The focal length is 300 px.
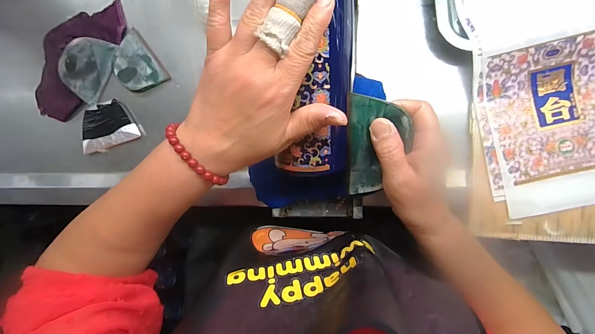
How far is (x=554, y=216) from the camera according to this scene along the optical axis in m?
0.327

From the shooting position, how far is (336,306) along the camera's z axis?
9.29 inches

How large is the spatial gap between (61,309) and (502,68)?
47.6cm

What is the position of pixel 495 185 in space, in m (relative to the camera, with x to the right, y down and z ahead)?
(0.223, 0.020, 0.336)

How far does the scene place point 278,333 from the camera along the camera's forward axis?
22.5 centimetres

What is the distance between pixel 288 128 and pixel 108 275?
217 millimetres

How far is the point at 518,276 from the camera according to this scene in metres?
0.772

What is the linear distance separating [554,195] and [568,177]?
0.024 metres

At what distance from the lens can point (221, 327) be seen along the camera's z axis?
235 mm

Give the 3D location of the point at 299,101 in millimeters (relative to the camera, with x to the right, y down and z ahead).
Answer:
(2, -54, 247)

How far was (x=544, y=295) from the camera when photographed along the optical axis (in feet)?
2.429

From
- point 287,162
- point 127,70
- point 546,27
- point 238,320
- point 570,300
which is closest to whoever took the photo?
point 238,320

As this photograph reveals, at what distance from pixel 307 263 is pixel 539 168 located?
10.88 inches

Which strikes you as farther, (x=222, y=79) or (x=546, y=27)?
(x=546, y=27)

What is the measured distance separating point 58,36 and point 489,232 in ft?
1.939

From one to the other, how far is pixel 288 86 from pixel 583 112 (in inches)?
13.18

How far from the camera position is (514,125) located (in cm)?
33.3

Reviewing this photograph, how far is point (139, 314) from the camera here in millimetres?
281

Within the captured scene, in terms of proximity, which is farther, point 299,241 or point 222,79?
point 299,241

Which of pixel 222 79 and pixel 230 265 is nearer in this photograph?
pixel 222 79

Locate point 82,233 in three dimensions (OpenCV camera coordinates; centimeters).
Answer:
(-19.4, 6.1, 26.9)

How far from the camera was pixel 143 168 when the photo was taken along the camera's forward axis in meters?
0.252

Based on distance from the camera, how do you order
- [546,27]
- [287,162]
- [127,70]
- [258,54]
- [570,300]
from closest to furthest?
1. [258,54]
2. [287,162]
3. [546,27]
4. [127,70]
5. [570,300]
